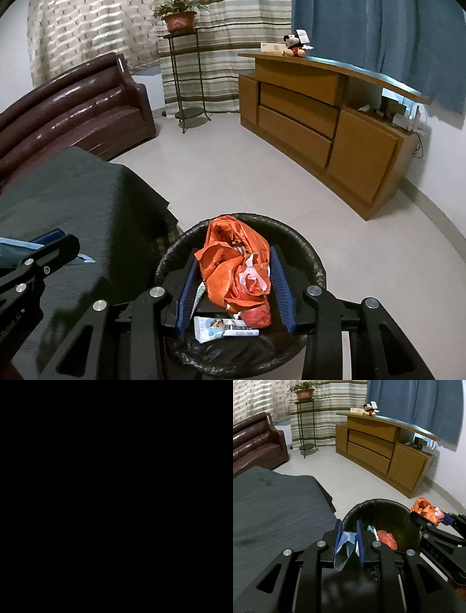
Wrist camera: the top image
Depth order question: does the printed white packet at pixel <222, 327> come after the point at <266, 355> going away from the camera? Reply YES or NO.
YES
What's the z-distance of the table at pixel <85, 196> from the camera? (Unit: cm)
23.3cm
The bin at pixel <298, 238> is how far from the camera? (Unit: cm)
27.0cm
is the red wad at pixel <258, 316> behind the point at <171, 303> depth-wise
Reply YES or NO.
YES
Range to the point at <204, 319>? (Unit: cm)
25.1cm
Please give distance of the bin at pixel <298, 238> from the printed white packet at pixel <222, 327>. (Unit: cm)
17.5cm
